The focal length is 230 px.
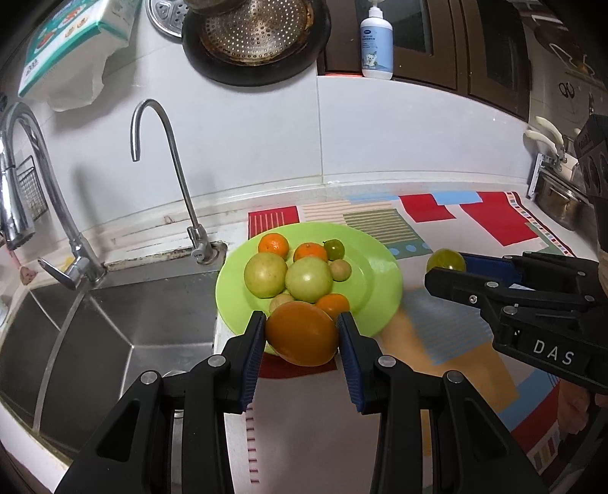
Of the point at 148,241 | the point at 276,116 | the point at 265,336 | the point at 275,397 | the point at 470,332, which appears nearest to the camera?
the point at 265,336

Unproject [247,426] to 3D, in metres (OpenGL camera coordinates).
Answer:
(-0.043, -0.134, -0.148)

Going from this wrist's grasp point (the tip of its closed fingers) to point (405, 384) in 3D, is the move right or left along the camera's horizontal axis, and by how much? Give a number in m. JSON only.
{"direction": "right", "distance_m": 0.034}

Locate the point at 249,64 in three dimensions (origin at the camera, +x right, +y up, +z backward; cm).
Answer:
(-7.4, 27.8, -24.3)

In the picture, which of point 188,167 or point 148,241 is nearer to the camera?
point 188,167

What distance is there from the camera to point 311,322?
10.6 cm

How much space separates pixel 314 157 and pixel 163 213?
0.31 m

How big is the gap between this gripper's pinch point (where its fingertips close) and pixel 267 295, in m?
0.12

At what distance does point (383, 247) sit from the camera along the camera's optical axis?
299 millimetres

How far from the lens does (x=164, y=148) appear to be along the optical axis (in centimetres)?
32.7

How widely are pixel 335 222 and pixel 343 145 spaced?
5.62 inches

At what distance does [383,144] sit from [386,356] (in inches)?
16.41

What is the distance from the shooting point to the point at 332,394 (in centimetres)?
17.6

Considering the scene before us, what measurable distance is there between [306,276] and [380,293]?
0.283 ft

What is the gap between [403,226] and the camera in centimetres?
37.1

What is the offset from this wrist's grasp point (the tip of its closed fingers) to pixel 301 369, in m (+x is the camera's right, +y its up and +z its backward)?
(0.000, -0.067, -0.066)

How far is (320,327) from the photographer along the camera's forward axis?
106 millimetres

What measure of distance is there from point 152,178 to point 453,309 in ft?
1.71

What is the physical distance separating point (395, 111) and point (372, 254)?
0.28 meters

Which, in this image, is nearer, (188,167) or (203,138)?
(203,138)

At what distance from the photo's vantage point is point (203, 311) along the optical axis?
386 millimetres

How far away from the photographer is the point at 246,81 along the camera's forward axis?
10.79 inches

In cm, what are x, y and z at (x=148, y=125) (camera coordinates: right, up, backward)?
(-26.6, 23.1, -29.2)

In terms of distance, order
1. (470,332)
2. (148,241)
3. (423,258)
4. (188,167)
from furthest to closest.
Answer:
(148,241)
(188,167)
(423,258)
(470,332)

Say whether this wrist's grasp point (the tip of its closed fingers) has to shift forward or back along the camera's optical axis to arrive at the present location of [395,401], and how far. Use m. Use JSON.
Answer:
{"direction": "back", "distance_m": 0.073}

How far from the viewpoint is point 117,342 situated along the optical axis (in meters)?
0.38

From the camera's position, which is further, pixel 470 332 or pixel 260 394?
pixel 470 332
